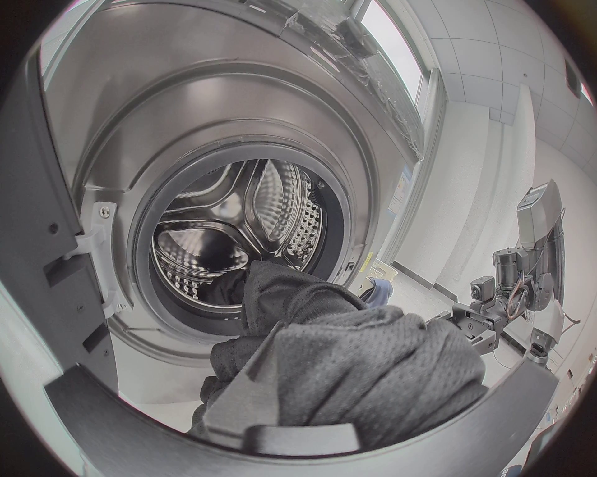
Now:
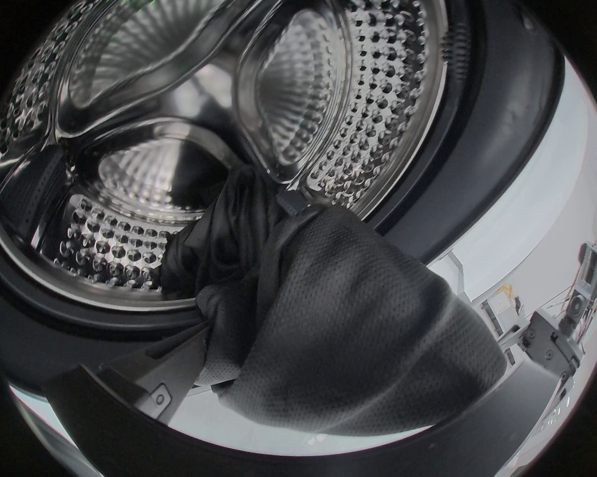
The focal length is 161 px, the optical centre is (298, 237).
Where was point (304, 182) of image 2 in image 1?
[284, 251]
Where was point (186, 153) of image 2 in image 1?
[216, 237]
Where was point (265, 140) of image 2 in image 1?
[259, 230]
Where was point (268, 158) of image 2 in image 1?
[261, 238]
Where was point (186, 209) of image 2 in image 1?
[210, 270]
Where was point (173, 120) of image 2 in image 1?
[210, 220]
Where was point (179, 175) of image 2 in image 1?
[209, 249]
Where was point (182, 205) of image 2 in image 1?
[207, 267]
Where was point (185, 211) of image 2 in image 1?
[209, 271]
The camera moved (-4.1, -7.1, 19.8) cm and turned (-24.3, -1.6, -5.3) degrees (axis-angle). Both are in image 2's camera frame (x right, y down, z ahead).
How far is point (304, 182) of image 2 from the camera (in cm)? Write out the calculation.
Match in image 1: (284, 251)
Lens distortion: small
Corrected for the turn = (284, 251) rotated by (24.3, 1.6, 5.3) degrees = (290, 179)
Disparity in x = 290 - 304 = -14 px
Pixels from centre = 290 - 298 = -8 px
Depth = (focal length * move right - pixels from centre * move ahead) / disparity = (161 * (-4.1) - (-8) * 19.8) / (-14) = (-660.1 - (-158.4)) / (-14) = -501.7 / (-14) = 35.8 cm
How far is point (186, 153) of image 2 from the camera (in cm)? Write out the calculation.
Match in image 1: (216, 237)
Lens distortion: too large to triangulate
Depth ~ 20.8 cm
